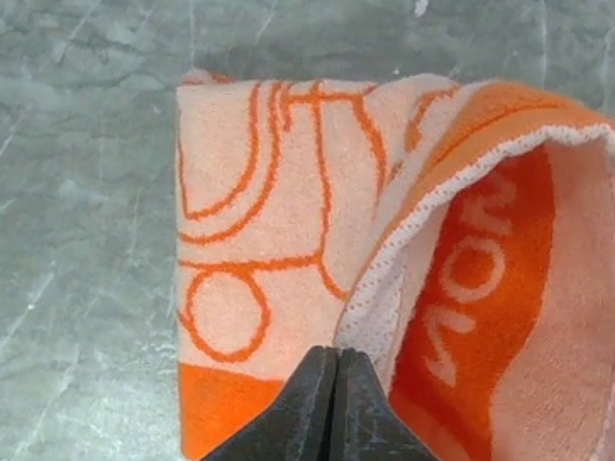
Estimate the camera's range to the spot at pixel (x=55, y=297). Give it in centimeters. Answer in JSON. Answer: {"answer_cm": 37.9}
Can you tell if the spot at pixel (x=129, y=166) is more than 70 cm away from the camera? Answer in JSON. Answer: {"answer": false}
Say the depth of the spot at pixel (x=492, y=5). Give it in centimeters. Answer in JSON. Answer: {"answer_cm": 35.9}
Taking depth into account, what's the distance between the spot at pixel (x=55, y=297) and the spot at pixel (x=492, y=5) (centimeters)? Answer in JSON. Answer: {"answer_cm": 26.2}
Looking at this photo, what's the depth of the spot at pixel (x=380, y=338) (centimeters)? Answer in JSON. Answer: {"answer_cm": 15.6}
